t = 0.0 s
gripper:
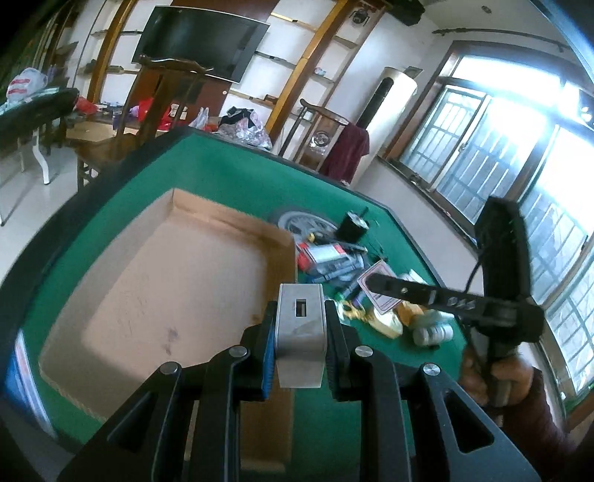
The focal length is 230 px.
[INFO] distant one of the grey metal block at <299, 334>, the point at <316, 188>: the point at <316, 188>
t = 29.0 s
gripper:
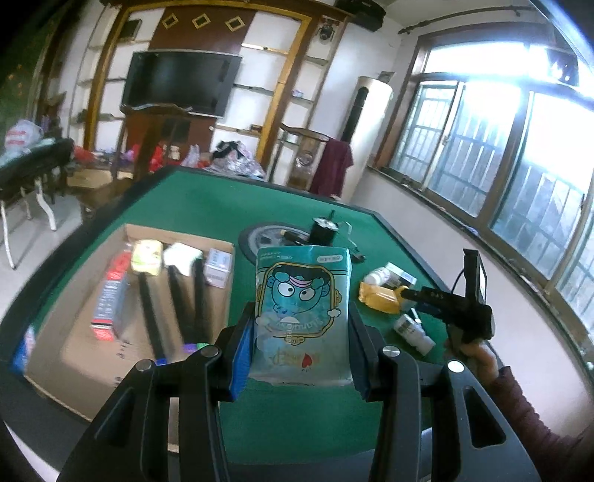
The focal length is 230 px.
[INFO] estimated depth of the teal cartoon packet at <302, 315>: 10 centimetres
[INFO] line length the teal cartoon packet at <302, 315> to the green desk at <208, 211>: 46 centimetres
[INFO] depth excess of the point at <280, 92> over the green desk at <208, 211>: 128 centimetres
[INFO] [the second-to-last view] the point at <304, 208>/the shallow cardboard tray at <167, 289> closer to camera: the shallow cardboard tray at <167, 289>
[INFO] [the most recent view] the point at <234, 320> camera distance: 27 centimetres
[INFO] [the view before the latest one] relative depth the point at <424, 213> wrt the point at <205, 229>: 114 centimetres
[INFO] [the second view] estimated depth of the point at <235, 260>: 37 centimetres
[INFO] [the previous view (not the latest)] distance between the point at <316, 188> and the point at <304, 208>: 17 centimetres
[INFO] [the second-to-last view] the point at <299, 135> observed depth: 197 centimetres
